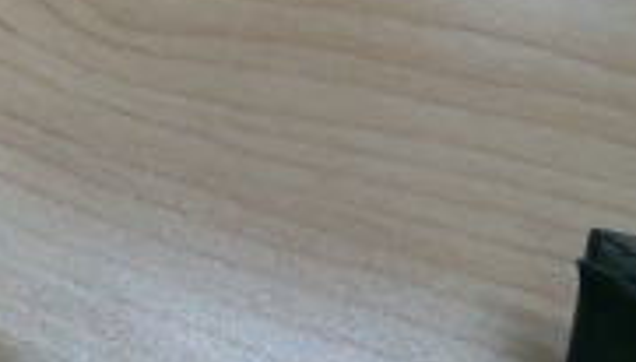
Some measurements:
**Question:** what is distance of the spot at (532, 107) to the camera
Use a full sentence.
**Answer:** The camera sees the spot at (532, 107) at a depth of 13.4 cm.

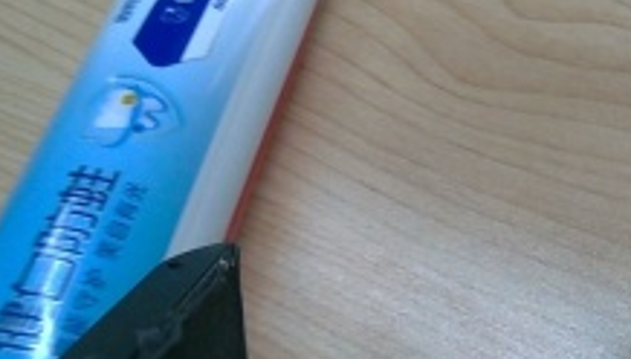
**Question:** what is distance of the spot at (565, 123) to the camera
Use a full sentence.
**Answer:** The camera sees the spot at (565, 123) at a depth of 13.9 cm.

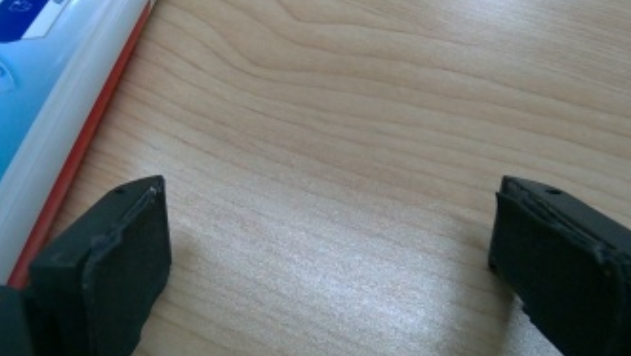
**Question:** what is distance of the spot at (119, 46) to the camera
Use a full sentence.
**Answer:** The camera sees the spot at (119, 46) at a depth of 11.8 cm.

